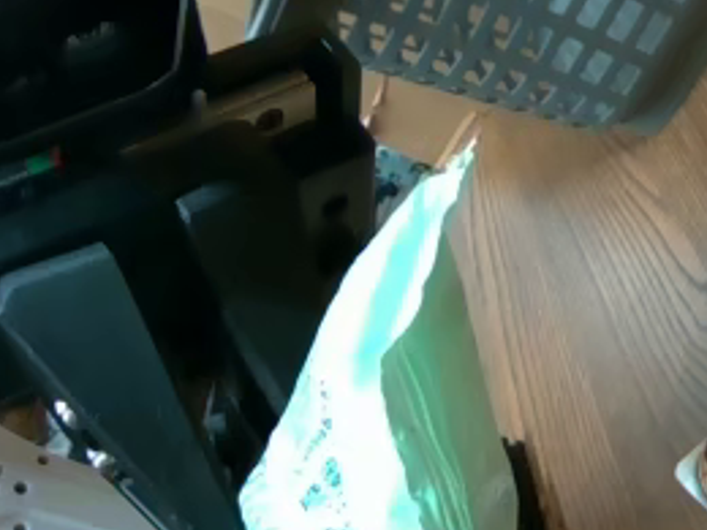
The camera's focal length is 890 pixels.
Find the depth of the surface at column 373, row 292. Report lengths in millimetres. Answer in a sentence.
In camera coordinates, the surface at column 373, row 292 has a depth of 88 millimetres.
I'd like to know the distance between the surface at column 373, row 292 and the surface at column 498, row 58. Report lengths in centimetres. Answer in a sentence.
In the real scene, the surface at column 373, row 292 and the surface at column 498, row 58 are separated by 48.0 centimetres, point to point.
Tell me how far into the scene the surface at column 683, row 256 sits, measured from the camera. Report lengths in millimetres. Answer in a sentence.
Along the camera's viewing axis, the surface at column 683, row 256 is 522 millimetres out.
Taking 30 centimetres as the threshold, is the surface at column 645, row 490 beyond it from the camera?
yes
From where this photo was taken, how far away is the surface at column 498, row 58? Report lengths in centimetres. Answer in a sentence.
Along the camera's viewing axis, the surface at column 498, row 58 is 54.1 centimetres out.
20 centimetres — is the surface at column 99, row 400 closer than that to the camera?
yes
